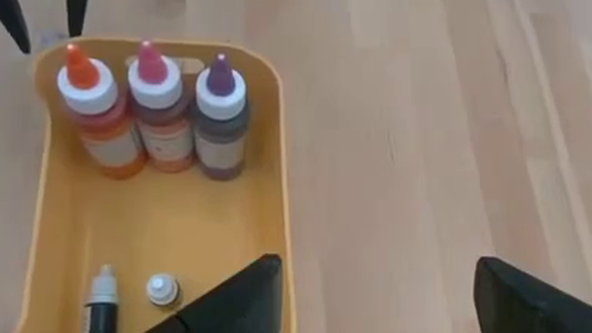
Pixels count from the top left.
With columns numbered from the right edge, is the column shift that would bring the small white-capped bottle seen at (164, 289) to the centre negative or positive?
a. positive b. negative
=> b
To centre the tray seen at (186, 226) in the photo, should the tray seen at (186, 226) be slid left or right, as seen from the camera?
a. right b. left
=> a
